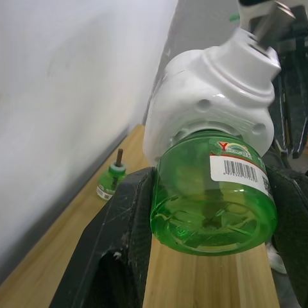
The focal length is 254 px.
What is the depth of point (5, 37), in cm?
16.0
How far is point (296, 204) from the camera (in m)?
0.07
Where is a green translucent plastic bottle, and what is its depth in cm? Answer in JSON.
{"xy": [211, 202], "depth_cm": 7.5}
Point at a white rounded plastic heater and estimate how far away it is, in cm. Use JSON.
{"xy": [208, 109], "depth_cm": 9.4}
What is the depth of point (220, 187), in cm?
7.3
